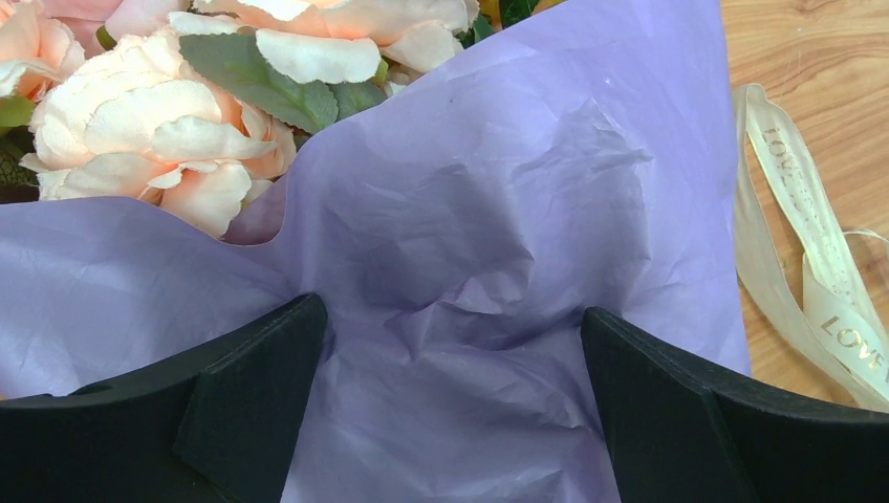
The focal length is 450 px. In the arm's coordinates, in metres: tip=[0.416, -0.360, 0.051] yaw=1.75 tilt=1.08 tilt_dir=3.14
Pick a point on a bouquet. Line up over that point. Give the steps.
Bouquet: pixel (452, 173)
Where the gripper would land: (450, 312)
Error right in the image ~ -0.013 m
Error up in the image ~ 0.032 m
Image right, in the arm's axes = (cos(yaw), sin(yaw)) = (cos(1.75), sin(1.75)) = (-0.178, 0.984)
Image up, in the arm's axes = (-sin(yaw), cos(yaw)) = (-0.984, -0.178)
Move = error right * image right + error up * image up = -0.013 * (-0.178, 0.984) + 0.032 * (-0.984, -0.178) = (-0.029, -0.018) m
Goal = tip + move = (0.416, -0.360) + (-0.029, -0.018) = (0.387, -0.378) m
Length of the move = sqrt((-0.029)**2 + (-0.018)**2) = 0.034 m
Already lined up (within 0.02 m)? 0.034 >= 0.02, so no
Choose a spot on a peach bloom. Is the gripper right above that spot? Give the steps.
Peach bloom: pixel (146, 135)
Where the gripper would land: (450, 312)
Error right in the image ~ -0.085 m
Error up in the image ~ 0.037 m
Image right, in the arm's axes = (cos(yaw), sin(yaw)) = (cos(1.75), sin(1.75)) = (-0.178, 0.984)
Image up, in the arm's axes = (-sin(yaw), cos(yaw)) = (-0.984, -0.178)
Move = error right * image right + error up * image up = -0.085 * (-0.178, 0.984) + 0.037 * (-0.984, -0.178) = (-0.021, -0.090) m
Goal = tip + move = (0.416, -0.360) + (-0.021, -0.090) = (0.395, -0.450) m
Length of the move = sqrt((-0.021)**2 + (-0.090)**2) = 0.092 m
Lined up (within 0.02 m)? 0.092 >= 0.02, so no
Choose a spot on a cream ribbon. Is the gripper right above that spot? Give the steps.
Cream ribbon: pixel (835, 330)
Where the gripper would land: (450, 312)
Error right in the image ~ 0.217 m
Error up in the image ~ -0.003 m
Image right, in the arm's axes = (cos(yaw), sin(yaw)) = (cos(1.75), sin(1.75)) = (-0.178, 0.984)
Image up, in the arm's axes = (-sin(yaw), cos(yaw)) = (-0.984, -0.178)
Move = error right * image right + error up * image up = 0.217 * (-0.178, 0.984) + (-0.003) * (-0.984, -0.178) = (-0.036, 0.214) m
Goal = tip + move = (0.416, -0.360) + (-0.036, 0.214) = (0.380, -0.146) m
Length of the move = sqrt((-0.036)**2 + 0.214**2) = 0.217 m
Lined up (within 0.02 m)? 0.217 >= 0.02, so no
